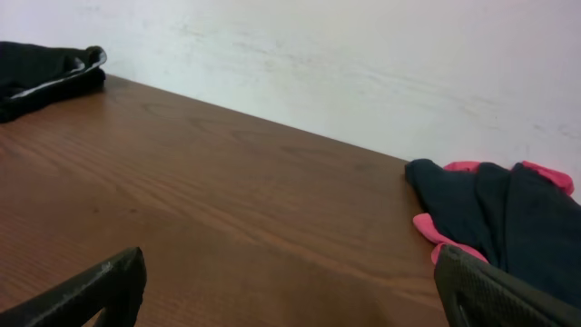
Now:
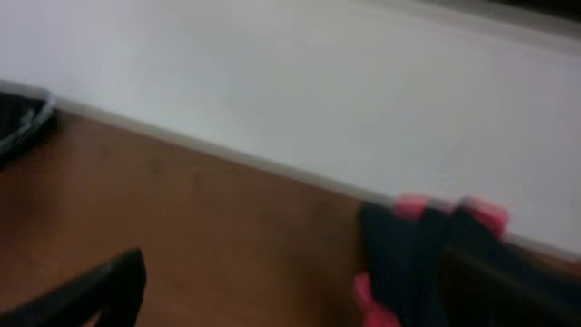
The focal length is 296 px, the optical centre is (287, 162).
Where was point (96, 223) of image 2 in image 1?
[134, 152]
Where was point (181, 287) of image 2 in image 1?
[222, 206]
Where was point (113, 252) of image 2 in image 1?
[151, 173]
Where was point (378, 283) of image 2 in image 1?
[443, 216]
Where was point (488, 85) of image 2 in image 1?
[541, 14]
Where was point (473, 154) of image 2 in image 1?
[528, 98]
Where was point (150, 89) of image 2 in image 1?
[196, 51]
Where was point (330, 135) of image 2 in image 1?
[375, 87]
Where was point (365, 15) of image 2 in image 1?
out of view
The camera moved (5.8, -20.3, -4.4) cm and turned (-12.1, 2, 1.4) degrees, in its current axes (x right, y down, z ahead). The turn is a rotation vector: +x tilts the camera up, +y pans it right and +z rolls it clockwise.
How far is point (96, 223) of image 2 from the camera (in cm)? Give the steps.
In image 1: (134, 152)
Lens distortion: small
Without the rotation = (134, 152) rotated by (12.1, -2, -1.4) degrees = (115, 91)
Shift in y = 91 - 223 = -132 px
Pixels from centre = 91 - 162 = -71 px
Depth = (focal length * move down - pixels from centre * move ahead) / shift = (296 * (-20.3) - (-71) * (-4.4)) / (-132) = (-6008.8 - 312.4) / (-132) = -6321.2 / (-132) = 47.9 cm
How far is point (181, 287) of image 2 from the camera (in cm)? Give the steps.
In image 1: (222, 206)
Lens distortion: small
Without the rotation = (222, 206) rotated by (12.1, -2, -1.4) degrees = (212, 145)
Shift in y = 145 - 287 = -142 px
Pixels from centre = 145 - 162 = -17 px
Depth = (focal length * move down - pixels from centre * move ahead) / shift = (296 * (-20.3) - (-17) * (-4.4)) / (-142) = (-6008.8 - 74.8) / (-142) = -6083.6 / (-142) = 42.8 cm
